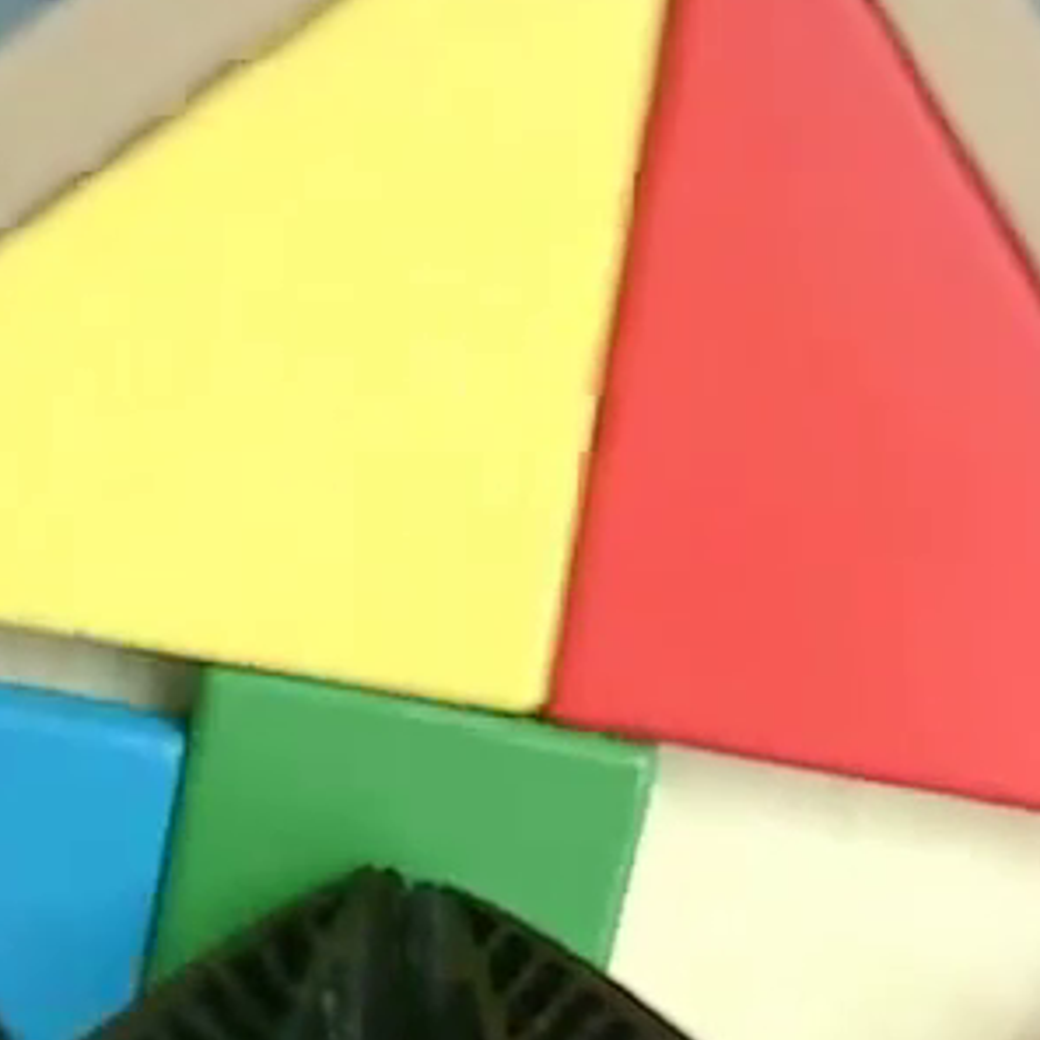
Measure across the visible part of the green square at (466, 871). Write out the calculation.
True size ≈ 3.6 cm
Opposite edges: (176, 821), (625, 899)
Size in the image = √((625 - 176)² + (899 - 821)²) = 456 px
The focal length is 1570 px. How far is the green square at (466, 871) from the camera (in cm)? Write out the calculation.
Distance = focal length × true size / size in the image = 1570 × 3.6 / 456 = 12.4 cm
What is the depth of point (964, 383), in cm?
11.7
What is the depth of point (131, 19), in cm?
11.0
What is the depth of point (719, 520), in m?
0.118
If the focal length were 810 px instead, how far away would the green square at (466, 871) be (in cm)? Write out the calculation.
Distance = focal length × true size / size in the image = 810 × 3.6 / 456 = 6.4 cm
